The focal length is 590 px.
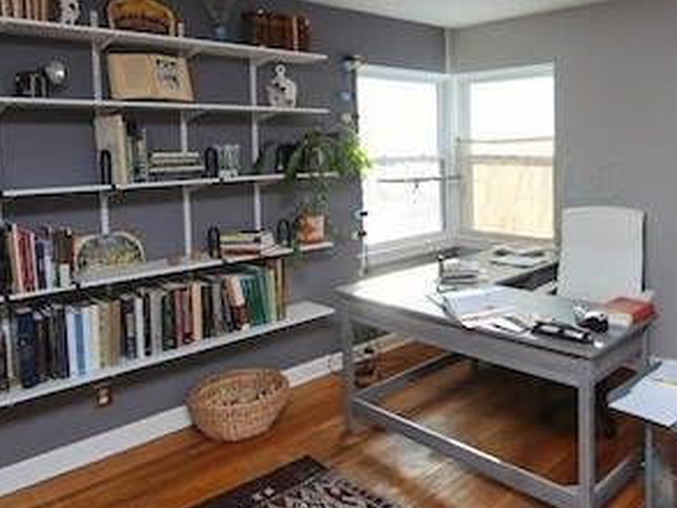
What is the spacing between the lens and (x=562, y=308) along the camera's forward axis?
2511mm

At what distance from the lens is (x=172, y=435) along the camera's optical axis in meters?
3.44

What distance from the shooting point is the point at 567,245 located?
3.24 metres

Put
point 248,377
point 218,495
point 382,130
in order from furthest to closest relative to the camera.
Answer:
point 382,130, point 248,377, point 218,495

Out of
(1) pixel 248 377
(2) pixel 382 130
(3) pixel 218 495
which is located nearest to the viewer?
(3) pixel 218 495

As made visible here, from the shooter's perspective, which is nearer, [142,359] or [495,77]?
[142,359]

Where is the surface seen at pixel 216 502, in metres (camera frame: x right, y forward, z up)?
(-0.45, 2.78, -1.00)

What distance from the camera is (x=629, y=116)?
3251 millimetres

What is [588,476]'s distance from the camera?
6.92 feet

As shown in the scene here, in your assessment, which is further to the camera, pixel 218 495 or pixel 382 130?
pixel 382 130

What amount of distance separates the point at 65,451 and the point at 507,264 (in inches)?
94.5

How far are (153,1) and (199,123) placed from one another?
654 millimetres

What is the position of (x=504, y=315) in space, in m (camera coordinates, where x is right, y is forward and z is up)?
(0.73, 2.48, -0.26)

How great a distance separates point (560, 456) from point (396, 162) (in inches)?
92.0

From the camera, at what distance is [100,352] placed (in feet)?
10.1

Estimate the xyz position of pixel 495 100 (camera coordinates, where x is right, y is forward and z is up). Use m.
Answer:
(1.20, 4.22, 1.17)

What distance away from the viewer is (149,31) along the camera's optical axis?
9.92 feet

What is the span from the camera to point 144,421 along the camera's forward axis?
3.40 m

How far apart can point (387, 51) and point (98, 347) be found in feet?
8.03

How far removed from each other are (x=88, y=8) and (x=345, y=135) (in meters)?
1.43

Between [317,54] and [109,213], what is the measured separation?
1.43 m

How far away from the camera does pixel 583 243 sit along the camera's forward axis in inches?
125

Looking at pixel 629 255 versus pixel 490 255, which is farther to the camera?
pixel 490 255
